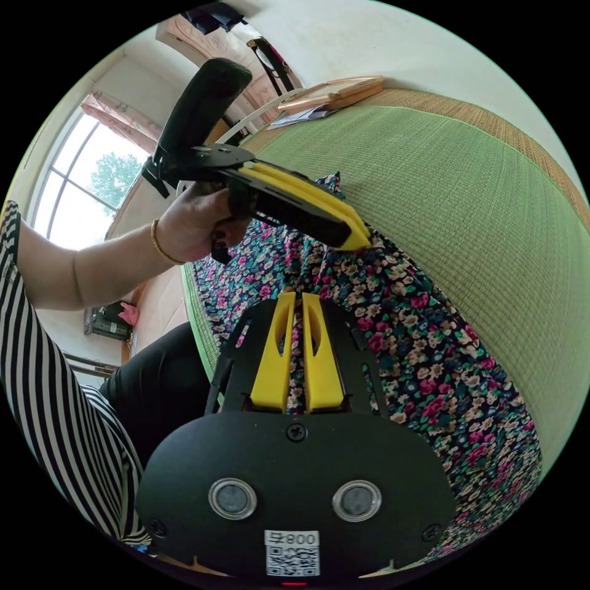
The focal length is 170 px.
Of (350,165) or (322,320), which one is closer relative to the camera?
(322,320)

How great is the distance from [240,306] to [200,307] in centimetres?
10.8

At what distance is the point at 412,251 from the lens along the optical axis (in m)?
0.164

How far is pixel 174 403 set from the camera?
0.220 metres

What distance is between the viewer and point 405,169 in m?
0.192

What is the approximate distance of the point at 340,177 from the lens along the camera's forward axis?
248 millimetres

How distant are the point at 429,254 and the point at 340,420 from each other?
189 millimetres

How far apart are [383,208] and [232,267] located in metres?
0.247

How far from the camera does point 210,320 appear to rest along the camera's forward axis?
0.255m

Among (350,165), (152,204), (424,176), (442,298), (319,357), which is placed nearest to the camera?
(319,357)

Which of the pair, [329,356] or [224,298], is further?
[224,298]

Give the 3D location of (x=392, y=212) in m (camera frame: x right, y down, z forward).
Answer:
(0.121, -0.112, 0.188)

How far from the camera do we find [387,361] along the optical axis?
0.135m

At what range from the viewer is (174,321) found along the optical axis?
4.953 ft

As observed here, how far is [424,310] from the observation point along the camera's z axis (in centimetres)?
11.9

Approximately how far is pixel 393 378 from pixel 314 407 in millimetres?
106

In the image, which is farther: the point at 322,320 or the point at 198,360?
the point at 198,360

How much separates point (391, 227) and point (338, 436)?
0.217 metres

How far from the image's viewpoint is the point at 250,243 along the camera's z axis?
0.278 m

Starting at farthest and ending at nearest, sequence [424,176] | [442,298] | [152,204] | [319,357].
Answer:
[152,204] → [424,176] → [442,298] → [319,357]

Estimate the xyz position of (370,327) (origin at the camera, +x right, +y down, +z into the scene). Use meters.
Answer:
(0.067, 0.024, 0.150)

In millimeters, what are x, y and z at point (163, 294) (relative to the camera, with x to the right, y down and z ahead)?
(-1709, -82, 1843)

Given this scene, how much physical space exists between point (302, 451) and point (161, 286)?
8.771 feet
